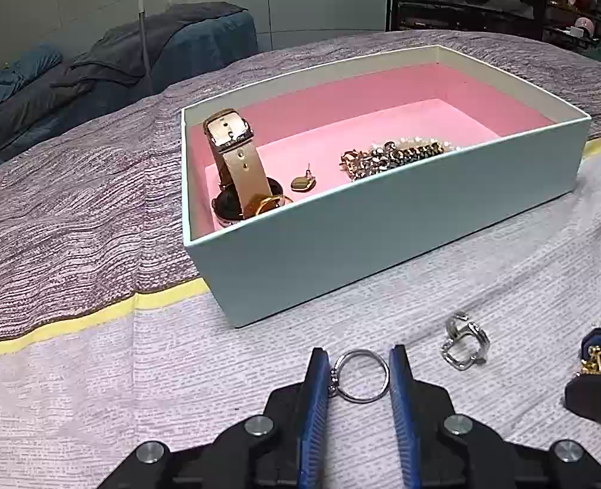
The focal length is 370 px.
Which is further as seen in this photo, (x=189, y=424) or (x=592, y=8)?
(x=592, y=8)

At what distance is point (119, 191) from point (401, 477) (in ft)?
0.859

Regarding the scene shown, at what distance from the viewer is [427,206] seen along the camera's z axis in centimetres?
14.0

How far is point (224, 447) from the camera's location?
0.239 feet

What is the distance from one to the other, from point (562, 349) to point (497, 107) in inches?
6.79

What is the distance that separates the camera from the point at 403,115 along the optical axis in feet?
0.850

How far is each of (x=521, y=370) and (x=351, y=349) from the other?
0.209 feet

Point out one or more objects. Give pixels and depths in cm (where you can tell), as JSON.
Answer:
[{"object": "light patterned cloth", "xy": [65, 425]}, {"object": "pale blue box", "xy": [398, 230], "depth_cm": 14.3}, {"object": "tan-strap watch", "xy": [239, 170], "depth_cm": 17.0}, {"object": "mauve bedspread", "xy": [36, 217]}, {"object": "earring", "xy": [303, 182], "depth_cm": 21.5}, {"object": "beaded bracelet", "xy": [393, 154]}]

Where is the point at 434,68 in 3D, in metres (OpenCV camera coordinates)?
(0.102, -0.144, 0.254)

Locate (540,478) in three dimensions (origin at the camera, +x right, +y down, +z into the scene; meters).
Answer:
(0.049, 0.050, 0.053)

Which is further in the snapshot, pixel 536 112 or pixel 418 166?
pixel 536 112

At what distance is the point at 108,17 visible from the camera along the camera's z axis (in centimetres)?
132.7

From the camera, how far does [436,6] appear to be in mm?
646

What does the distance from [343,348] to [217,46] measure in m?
1.003

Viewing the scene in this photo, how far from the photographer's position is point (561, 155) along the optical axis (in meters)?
0.145

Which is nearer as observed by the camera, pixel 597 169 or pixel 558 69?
pixel 597 169

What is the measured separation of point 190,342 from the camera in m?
0.149

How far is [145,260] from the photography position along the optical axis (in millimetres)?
197
